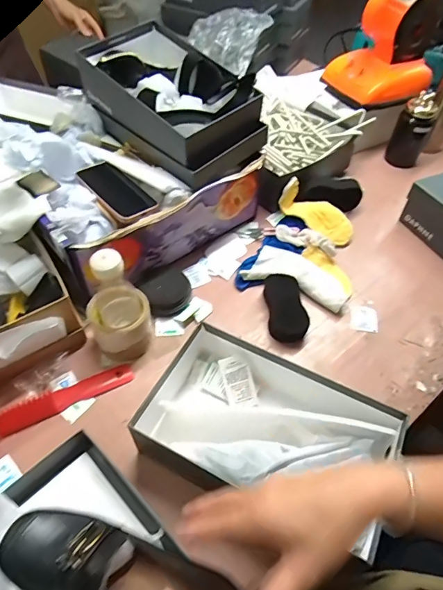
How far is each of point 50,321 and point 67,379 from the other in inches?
4.11

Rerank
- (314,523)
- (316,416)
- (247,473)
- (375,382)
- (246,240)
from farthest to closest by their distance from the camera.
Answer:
(246,240), (375,382), (316,416), (247,473), (314,523)

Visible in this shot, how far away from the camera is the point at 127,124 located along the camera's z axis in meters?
0.72

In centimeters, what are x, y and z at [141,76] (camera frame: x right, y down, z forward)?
(-14.7, -40.6, 75.0)

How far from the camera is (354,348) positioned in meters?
0.65

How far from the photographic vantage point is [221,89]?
0.70m

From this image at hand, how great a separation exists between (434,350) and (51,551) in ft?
1.94

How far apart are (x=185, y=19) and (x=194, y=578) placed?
1250 millimetres

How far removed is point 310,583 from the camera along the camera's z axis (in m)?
0.28

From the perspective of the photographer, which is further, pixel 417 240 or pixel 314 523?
pixel 417 240

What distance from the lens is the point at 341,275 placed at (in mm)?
740

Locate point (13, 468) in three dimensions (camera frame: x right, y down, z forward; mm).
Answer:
(-274, 228, 534)

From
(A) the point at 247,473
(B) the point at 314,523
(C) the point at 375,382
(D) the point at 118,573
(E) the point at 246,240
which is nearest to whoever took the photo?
(B) the point at 314,523

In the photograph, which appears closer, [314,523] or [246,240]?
[314,523]

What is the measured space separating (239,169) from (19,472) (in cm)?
59.0

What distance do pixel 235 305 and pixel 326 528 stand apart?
0.45 m

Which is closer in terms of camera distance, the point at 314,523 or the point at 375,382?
the point at 314,523

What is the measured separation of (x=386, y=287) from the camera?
2.428 ft

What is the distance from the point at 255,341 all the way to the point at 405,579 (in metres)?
0.36

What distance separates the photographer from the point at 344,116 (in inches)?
35.18

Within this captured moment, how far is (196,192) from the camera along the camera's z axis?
67.5 centimetres

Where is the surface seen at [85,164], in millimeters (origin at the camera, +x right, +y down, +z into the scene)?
(-239, -228, 709)

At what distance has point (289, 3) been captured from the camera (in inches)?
42.83
